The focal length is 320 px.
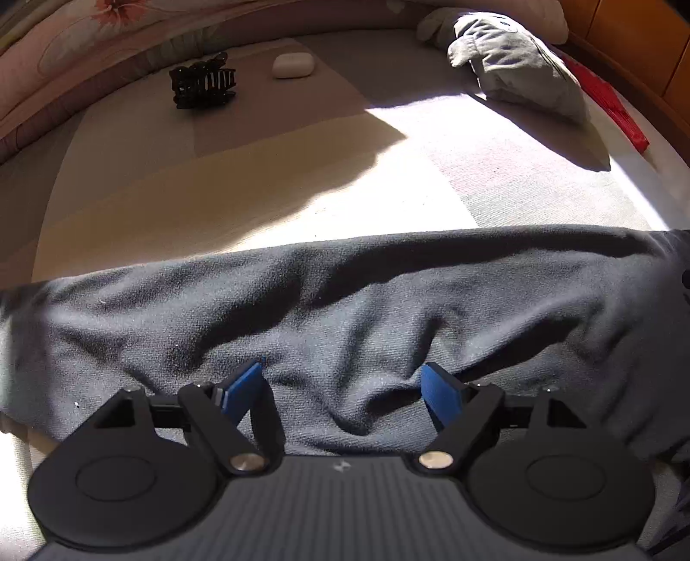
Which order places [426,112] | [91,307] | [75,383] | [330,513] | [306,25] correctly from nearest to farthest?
[330,513] → [75,383] → [91,307] → [426,112] → [306,25]

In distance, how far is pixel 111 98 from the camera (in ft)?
1.035

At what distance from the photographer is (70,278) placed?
0.169 m

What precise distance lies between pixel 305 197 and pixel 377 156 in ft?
0.229

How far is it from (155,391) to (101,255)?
0.389ft

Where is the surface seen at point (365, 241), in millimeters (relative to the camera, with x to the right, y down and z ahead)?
(14, -29, 186)

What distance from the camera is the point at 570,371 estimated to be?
0.155 meters

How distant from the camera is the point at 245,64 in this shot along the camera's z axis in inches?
13.04

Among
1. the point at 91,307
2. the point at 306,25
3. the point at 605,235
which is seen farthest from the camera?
the point at 306,25

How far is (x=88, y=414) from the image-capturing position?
0.430ft

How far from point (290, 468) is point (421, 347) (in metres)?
0.117

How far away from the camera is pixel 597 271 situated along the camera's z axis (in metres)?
0.186

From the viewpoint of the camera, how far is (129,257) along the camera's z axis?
187 mm

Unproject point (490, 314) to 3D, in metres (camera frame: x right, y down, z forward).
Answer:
(0.085, 0.013, 0.170)

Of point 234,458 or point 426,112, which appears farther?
point 426,112

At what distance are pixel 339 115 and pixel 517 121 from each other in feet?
0.642

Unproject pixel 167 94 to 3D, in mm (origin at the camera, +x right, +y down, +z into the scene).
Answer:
(-213, -241, 297)

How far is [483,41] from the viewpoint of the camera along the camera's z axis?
25.3 centimetres

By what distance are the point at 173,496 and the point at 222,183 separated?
0.717 feet

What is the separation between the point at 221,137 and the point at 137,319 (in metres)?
0.176

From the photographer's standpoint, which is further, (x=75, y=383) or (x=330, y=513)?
(x=75, y=383)

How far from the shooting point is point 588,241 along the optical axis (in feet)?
0.638

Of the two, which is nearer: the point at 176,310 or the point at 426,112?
the point at 176,310
